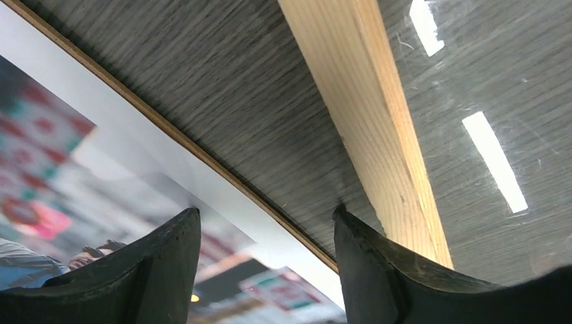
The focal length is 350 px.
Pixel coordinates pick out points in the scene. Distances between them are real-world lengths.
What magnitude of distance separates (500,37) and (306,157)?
0.069 m

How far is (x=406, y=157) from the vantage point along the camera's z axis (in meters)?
0.115

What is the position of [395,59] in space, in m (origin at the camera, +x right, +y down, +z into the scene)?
(0.032, -0.030, 0.106)

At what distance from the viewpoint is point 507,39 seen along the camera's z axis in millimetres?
101

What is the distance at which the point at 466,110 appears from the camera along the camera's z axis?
4.55 inches

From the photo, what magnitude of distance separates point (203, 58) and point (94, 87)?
0.127 feet

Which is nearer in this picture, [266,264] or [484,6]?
[484,6]

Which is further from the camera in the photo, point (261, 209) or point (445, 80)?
point (261, 209)

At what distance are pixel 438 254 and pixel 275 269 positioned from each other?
0.075m

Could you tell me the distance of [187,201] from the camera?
0.146 m

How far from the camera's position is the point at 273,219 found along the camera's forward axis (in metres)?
0.151

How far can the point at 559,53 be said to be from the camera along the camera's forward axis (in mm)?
103

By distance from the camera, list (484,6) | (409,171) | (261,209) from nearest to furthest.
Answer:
(484,6) < (409,171) < (261,209)

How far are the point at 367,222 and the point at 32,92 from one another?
0.136m

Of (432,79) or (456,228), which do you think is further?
(456,228)

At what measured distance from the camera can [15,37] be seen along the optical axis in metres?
0.103

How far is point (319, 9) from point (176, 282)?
89 millimetres

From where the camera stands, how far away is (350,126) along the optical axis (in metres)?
0.110

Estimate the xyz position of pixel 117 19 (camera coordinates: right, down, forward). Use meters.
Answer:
(-0.049, -0.041, 0.100)

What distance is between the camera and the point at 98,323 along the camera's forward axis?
5.8 cm

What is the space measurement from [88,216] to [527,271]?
21.0cm

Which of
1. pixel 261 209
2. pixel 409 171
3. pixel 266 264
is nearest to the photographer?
pixel 409 171

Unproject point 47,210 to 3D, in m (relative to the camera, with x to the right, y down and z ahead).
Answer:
(-0.109, 0.022, 0.154)
